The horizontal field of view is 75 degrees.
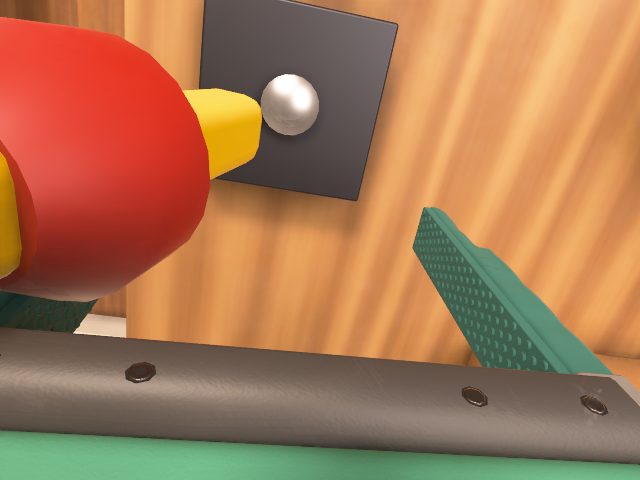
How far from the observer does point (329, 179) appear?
0.30 meters

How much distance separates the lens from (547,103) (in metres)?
0.32

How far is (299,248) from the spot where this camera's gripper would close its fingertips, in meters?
0.16

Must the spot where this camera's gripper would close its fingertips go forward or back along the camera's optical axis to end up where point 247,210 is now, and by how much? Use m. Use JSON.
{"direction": "forward", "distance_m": 0.139}

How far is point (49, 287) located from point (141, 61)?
0.167ft

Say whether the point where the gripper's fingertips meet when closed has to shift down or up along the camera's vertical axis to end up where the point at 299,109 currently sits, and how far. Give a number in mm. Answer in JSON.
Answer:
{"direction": "up", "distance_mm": 69}

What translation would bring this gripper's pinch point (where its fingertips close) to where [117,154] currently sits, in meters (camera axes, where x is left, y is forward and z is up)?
(0.024, -0.132, 0.002)

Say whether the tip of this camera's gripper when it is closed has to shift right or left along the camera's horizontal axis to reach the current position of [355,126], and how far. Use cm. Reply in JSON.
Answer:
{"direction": "right", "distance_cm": 3.8}

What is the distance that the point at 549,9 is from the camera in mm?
295

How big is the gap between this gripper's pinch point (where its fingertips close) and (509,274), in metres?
0.10

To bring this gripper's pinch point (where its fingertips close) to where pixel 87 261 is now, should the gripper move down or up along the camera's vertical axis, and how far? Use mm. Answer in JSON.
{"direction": "down", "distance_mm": 18}

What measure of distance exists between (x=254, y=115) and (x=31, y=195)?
4.10 inches

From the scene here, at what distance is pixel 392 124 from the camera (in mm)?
323

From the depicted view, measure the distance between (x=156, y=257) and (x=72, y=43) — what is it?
4.5 cm

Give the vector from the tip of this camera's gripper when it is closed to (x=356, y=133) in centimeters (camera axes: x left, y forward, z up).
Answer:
(-3.8, 7.9, 6.0)

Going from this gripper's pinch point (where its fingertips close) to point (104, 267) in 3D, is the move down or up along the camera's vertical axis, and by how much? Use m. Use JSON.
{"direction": "down", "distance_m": 0.019}

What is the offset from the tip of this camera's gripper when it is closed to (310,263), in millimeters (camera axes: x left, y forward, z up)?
(-5, 163, -35)

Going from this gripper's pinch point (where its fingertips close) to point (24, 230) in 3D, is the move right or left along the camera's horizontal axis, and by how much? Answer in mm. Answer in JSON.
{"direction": "left", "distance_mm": 38}

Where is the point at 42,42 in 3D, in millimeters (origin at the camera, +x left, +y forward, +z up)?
(49, 74, 35)

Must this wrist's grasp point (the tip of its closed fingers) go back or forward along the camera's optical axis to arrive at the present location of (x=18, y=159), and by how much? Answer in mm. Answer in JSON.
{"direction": "back", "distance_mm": 140}
